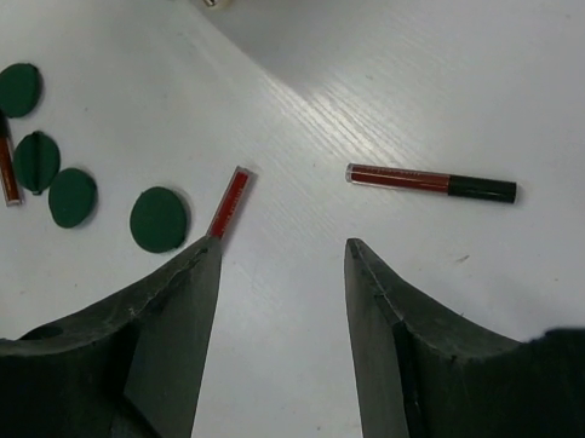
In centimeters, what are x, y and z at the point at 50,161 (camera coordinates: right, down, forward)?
(-21.7, -5.2, 42.4)

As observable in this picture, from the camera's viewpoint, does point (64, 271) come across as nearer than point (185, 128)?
No

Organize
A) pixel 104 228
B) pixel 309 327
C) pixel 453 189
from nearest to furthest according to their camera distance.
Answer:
pixel 453 189 < pixel 309 327 < pixel 104 228

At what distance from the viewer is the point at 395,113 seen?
12.24 inches

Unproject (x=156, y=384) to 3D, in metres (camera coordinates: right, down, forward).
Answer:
(-0.025, 0.030, 0.089)

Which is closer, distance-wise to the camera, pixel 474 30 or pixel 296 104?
pixel 474 30

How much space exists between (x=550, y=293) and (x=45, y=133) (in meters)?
0.425

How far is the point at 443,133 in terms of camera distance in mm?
300

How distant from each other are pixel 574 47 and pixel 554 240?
0.115 m

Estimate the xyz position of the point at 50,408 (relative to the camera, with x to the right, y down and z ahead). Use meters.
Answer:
(-0.028, 0.022, 0.056)

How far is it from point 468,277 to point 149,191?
24.6 centimetres

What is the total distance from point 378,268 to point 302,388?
247 mm

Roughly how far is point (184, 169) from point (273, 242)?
94 mm

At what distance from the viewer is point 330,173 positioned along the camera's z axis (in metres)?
0.329

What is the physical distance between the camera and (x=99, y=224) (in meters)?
0.406

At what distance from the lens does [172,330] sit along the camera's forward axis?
9.8 centimetres

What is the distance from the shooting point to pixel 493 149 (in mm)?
289

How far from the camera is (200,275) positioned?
0.403ft

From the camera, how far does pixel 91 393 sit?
0.062m

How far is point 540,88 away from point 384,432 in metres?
0.262

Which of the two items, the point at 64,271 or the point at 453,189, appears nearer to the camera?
the point at 453,189

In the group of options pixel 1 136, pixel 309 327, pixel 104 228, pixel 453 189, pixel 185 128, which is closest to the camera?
pixel 453 189

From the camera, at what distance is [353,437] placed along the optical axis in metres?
0.325
